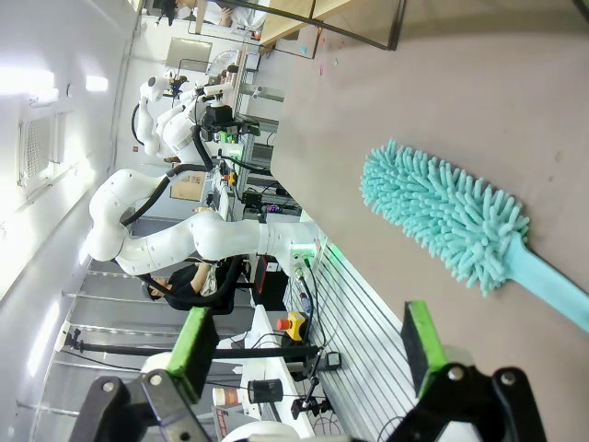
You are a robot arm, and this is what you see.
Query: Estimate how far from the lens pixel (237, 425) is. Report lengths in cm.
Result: 108.0 cm
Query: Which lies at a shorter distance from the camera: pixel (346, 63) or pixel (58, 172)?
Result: pixel (346, 63)
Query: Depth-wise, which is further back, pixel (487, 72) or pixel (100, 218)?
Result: pixel (100, 218)
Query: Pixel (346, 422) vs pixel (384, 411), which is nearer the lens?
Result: pixel (384, 411)
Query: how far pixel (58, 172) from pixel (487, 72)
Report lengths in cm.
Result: 406.8 cm
